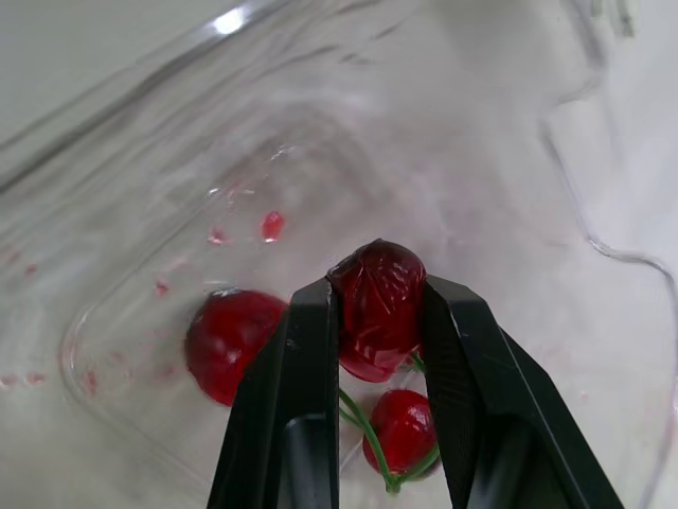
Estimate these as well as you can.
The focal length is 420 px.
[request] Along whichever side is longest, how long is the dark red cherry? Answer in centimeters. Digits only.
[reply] 3.1
